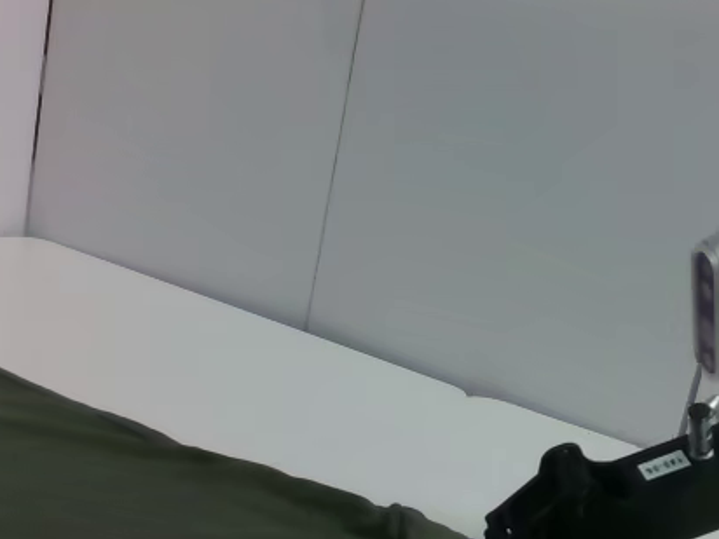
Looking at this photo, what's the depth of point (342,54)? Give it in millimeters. Somewhere near 1002 millimeters.
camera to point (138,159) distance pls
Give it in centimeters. Close to 113.1 centimeters.
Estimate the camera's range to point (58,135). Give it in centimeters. It's about 117.8 centimeters away.
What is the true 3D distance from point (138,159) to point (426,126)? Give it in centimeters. Roughly 33.7 centimeters.
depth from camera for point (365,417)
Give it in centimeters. Estimated at 82.2 centimeters.
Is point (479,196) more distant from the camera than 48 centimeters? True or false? True.
